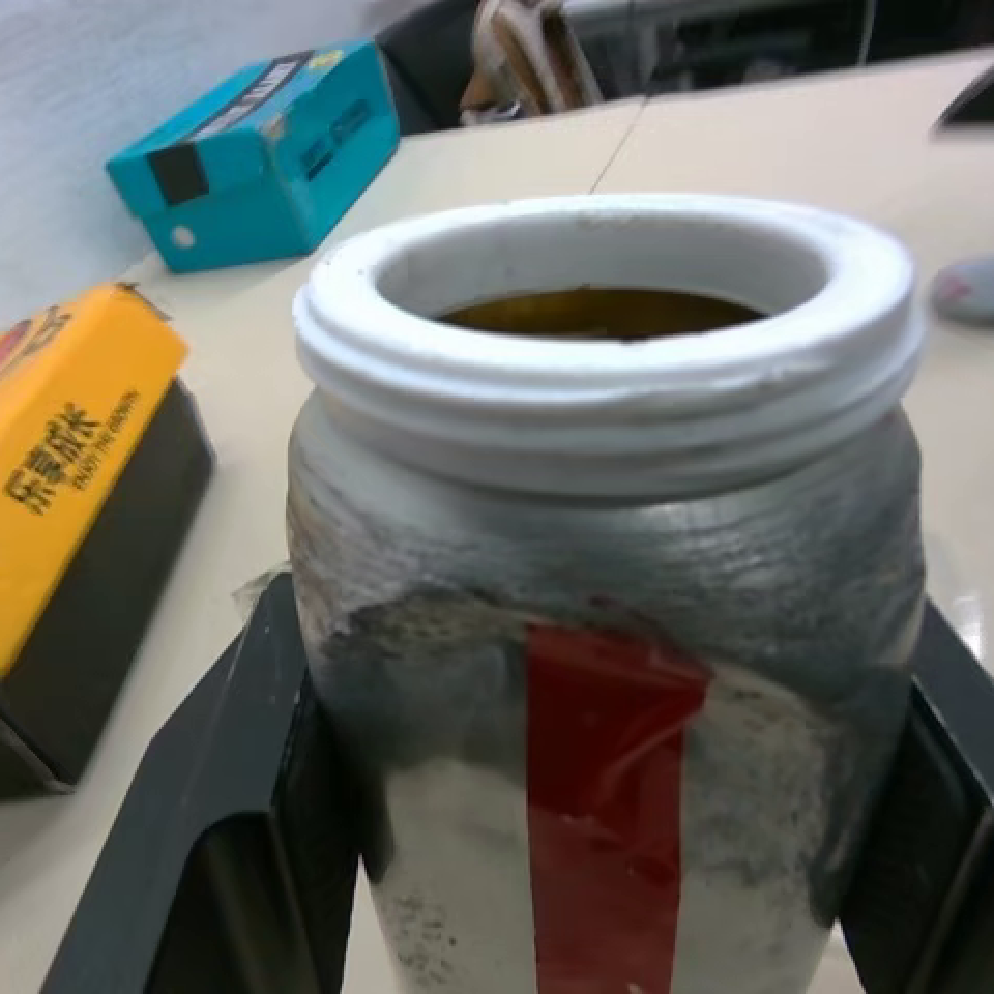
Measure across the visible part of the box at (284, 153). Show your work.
Actual size: about 25.5 cm
Edge pixels: (153, 243), (386, 85)
Apparent size = sqrt((386 - 153)^2 + (243 - 85)^2) = 282 px
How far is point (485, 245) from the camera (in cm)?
6.8
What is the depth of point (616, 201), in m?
0.067
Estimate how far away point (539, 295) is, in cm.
7.1
